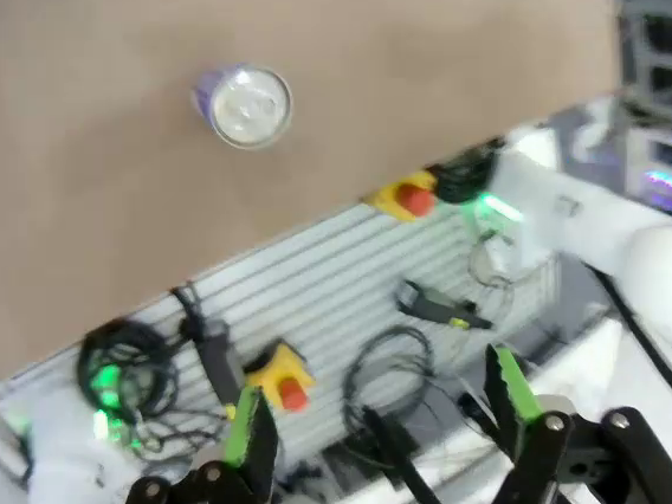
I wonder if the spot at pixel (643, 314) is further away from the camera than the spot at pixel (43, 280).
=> yep
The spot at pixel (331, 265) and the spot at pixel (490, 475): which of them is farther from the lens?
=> spot at pixel (490, 475)
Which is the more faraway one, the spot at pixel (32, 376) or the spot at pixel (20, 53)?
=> spot at pixel (32, 376)
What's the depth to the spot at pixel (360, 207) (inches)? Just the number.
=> 24.6
